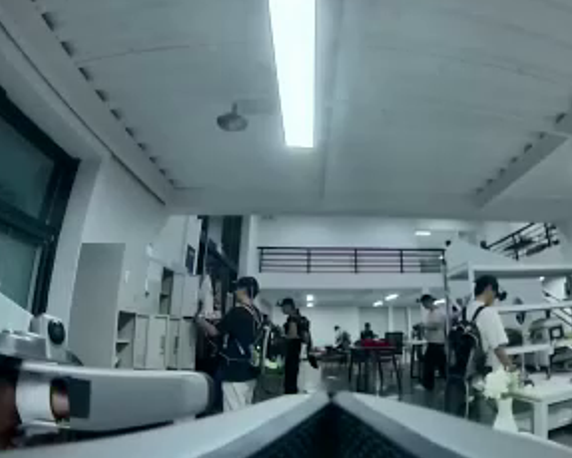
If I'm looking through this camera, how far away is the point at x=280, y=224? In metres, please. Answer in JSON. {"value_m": 4.79}
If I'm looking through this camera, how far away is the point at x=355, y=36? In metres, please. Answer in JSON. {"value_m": 1.40}
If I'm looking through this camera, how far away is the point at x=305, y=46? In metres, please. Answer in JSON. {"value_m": 1.32}
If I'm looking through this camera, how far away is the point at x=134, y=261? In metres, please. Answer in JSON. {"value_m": 2.21}
